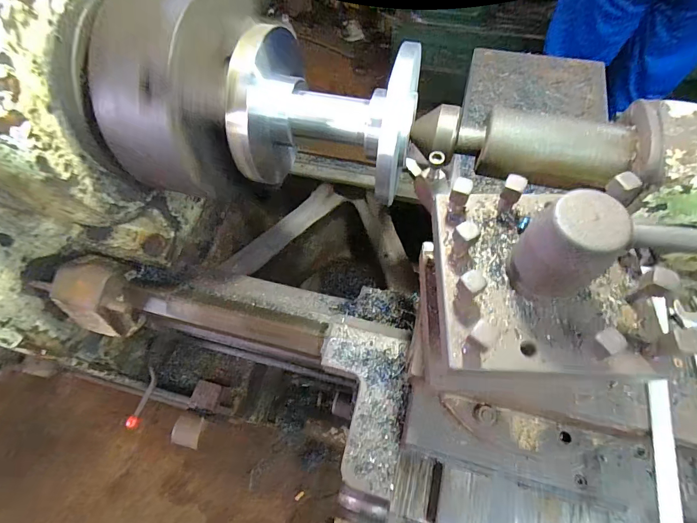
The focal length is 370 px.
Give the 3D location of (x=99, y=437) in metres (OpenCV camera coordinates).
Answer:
(-0.937, 0.662, 1.388)

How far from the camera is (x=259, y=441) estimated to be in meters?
1.249

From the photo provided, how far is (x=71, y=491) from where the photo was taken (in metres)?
1.296

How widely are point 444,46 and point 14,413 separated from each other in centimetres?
232.4

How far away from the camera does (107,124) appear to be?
35.5 cm

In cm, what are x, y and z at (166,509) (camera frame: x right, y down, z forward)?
(-61.4, 83.5, 124.2)

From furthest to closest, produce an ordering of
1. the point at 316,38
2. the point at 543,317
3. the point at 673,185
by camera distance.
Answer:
the point at 316,38 > the point at 673,185 > the point at 543,317

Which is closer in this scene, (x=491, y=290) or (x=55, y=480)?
(x=491, y=290)

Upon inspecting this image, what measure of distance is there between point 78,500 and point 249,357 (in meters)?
1.067

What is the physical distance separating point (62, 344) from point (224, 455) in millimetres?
817

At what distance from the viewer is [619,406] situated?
0.326 meters

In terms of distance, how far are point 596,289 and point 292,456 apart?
121.4 centimetres

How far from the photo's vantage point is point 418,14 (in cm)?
161.5

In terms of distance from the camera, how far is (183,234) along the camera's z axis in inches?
24.14

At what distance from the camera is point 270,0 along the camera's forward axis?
7.121 feet

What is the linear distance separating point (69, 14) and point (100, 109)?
0.102 metres

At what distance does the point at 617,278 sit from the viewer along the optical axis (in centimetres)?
25.8

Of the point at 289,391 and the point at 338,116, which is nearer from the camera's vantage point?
the point at 338,116

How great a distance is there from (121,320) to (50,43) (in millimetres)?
380

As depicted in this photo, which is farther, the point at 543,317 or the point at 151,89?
the point at 151,89

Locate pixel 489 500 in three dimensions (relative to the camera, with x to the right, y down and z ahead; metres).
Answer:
(0.146, 0.246, 0.381)

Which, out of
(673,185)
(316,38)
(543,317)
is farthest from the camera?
(316,38)

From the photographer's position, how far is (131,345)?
0.800 m
